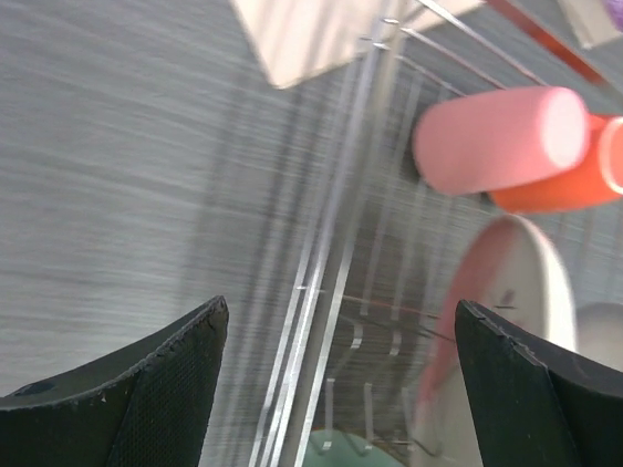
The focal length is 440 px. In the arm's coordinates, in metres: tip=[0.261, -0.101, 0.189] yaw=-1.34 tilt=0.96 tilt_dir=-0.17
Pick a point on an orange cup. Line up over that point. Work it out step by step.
Orange cup: pixel (611, 173)
Spot straight below the gripper: (223, 273)
Error right in the picture ≈ 0.246 m
Error up in the picture ≈ 0.072 m
Picture right, in the arm's axes = (cos(yaw), sin(yaw)) = (cos(-1.34), sin(-1.34)) = (0.229, -0.973)
Picture up, in the arm's axes = (-sin(yaw), cos(yaw)) = (0.973, 0.229)
Move = error right * picture right + error up * picture up = 0.246 * (0.229, -0.973) + 0.072 * (0.973, 0.229) = (0.126, -0.223) m
Goal = tip + move = (0.261, -0.101) + (0.126, -0.223) = (0.387, -0.324) m
Distance to move = sqrt(0.126^2 + (-0.223)^2) = 0.256 m
Lined up to begin with (within 0.02 m)? 0.256 >= 0.02, so no
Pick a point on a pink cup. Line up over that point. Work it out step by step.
Pink cup: pixel (502, 138)
Spot straight below the gripper: (223, 273)
Error right in the picture ≈ 0.158 m
Error up in the picture ≈ 0.090 m
Picture right, in the arm's axes = (cos(yaw), sin(yaw)) = (cos(-1.34), sin(-1.34)) = (0.229, -0.973)
Picture up, in the arm's axes = (-sin(yaw), cos(yaw)) = (0.973, 0.229)
Move = error right * picture right + error up * picture up = 0.158 * (0.229, -0.973) + 0.090 * (0.973, 0.229) = (0.124, -0.133) m
Goal = tip + move = (0.261, -0.101) + (0.124, -0.133) = (0.385, -0.234) m
Distance to move = sqrt(0.124^2 + (-0.133)^2) = 0.182 m
Lined up to begin with (within 0.02 m)? 0.182 >= 0.02, so no
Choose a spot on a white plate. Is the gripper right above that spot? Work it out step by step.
White plate: pixel (512, 272)
Spot straight below the gripper: (223, 273)
Error right in the picture ≈ 0.120 m
Error up in the picture ≈ 0.005 m
Picture right, in the arm's axes = (cos(yaw), sin(yaw)) = (cos(-1.34), sin(-1.34)) = (0.229, -0.973)
Picture up, in the arm's axes = (-sin(yaw), cos(yaw)) = (0.973, 0.229)
Move = error right * picture right + error up * picture up = 0.120 * (0.229, -0.973) + 0.005 * (0.973, 0.229) = (0.032, -0.116) m
Goal = tip + move = (0.261, -0.101) + (0.032, -0.116) = (0.293, -0.217) m
Distance to move = sqrt(0.032^2 + (-0.116)^2) = 0.120 m
Lined up (within 0.02 m)? 0.120 >= 0.02, so no
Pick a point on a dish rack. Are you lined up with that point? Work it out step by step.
Dish rack: pixel (374, 271)
Spot straight below the gripper: (223, 273)
Error right in the picture ≈ 0.125 m
Error up in the picture ≈ -0.004 m
Picture right, in the arm's axes = (cos(yaw), sin(yaw)) = (cos(-1.34), sin(-1.34)) = (0.229, -0.973)
Picture up, in the arm's axes = (-sin(yaw), cos(yaw)) = (0.973, 0.229)
Move = error right * picture right + error up * picture up = 0.125 * (0.229, -0.973) + (-0.004) * (0.973, 0.229) = (0.025, -0.123) m
Goal = tip + move = (0.261, -0.101) + (0.025, -0.123) = (0.286, -0.224) m
Distance to move = sqrt(0.025^2 + (-0.123)^2) = 0.126 m
Lined up (within 0.02 m)? 0.126 >= 0.02, so no
